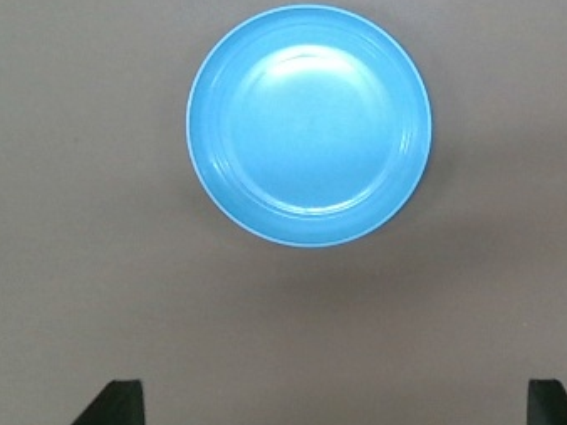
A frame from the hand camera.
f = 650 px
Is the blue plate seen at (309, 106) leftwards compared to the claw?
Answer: Yes
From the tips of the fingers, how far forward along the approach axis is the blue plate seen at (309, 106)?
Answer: 0.386 meters in the pointing direction.
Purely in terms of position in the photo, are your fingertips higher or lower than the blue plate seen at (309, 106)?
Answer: The fingertips are lower in the photo.
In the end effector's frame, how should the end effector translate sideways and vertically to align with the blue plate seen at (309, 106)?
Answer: Go 0.049 meters left and 0.064 meters up.
